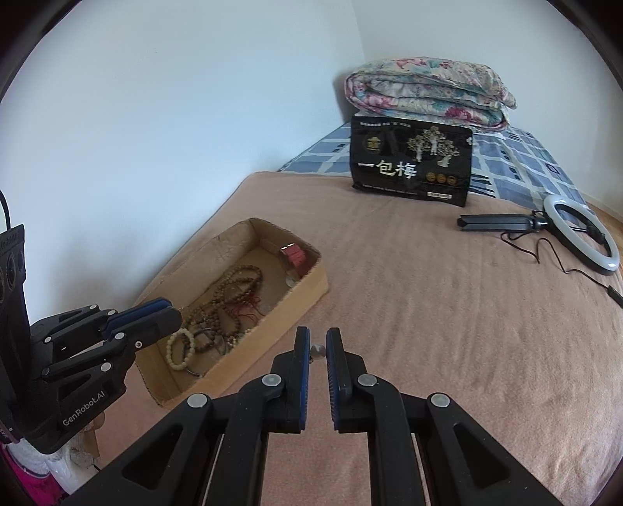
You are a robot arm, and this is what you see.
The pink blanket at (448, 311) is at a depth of 0.257 m.
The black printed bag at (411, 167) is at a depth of 0.388 m.
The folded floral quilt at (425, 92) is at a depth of 0.694 m.
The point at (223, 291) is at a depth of 0.338 m.
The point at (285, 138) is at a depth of 0.687 m.
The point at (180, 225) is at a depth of 0.467 m.
